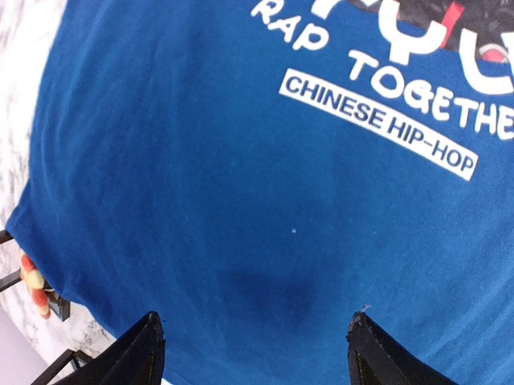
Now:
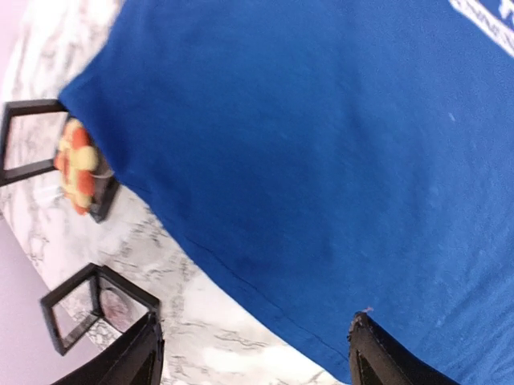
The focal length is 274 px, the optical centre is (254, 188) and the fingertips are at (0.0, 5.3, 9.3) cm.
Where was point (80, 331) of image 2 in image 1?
out of view
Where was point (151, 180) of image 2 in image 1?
[80, 296]
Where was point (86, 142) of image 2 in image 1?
[32, 266]
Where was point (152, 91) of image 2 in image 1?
[67, 222]
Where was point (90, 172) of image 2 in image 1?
[41, 289]
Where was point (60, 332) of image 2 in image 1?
out of view
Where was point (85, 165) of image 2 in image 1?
[36, 285]
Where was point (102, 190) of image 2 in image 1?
[57, 298]
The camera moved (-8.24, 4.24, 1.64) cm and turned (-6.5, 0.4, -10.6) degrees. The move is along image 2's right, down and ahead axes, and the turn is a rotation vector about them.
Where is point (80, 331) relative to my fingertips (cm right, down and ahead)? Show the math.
Same point in image 1: out of view, so can't triangulate
Depth ≈ 20.2 cm
Right of the camera ≈ -16.7 cm
Down from the camera ≈ 13.8 cm
From the fingertips = (right, down, depth) - fingertips = (-16.7, 13.8, 20.2) - (0.0, 5.3, 9.3) = (-16.7, 8.5, 10.9) cm
Is that point where the fingertips would close? no
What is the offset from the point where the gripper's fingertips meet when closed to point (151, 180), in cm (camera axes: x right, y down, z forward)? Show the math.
Same point in image 1: (80, 296)
Lens distortion: too large to triangulate
Depth ≈ 16.7 cm
Right of the camera ≈ -6.6 cm
Down from the camera ≈ -0.5 cm
From the fingertips = (right, down, depth) - fingertips = (-6.6, -0.5, 16.7) - (0.0, 5.3, 9.3) = (-6.6, -5.8, 7.4) cm
Is that point where the fingertips would close? no
